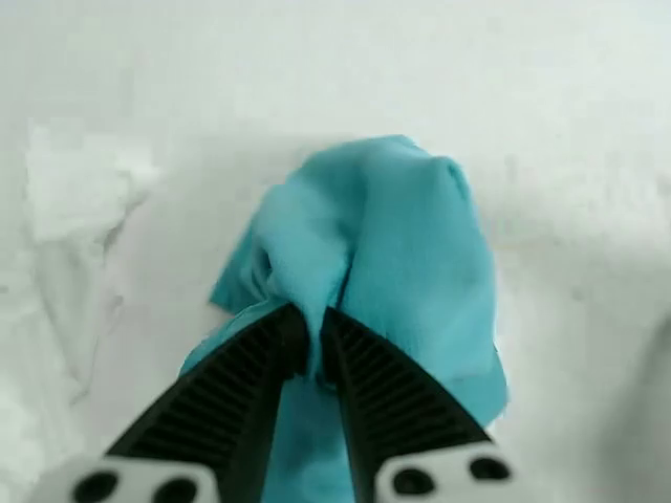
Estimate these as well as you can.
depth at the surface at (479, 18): 30.4 cm
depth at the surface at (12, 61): 36.7 cm
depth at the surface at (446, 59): 30.7 cm
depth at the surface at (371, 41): 31.6 cm
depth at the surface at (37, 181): 33.8 cm
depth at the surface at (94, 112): 35.0 cm
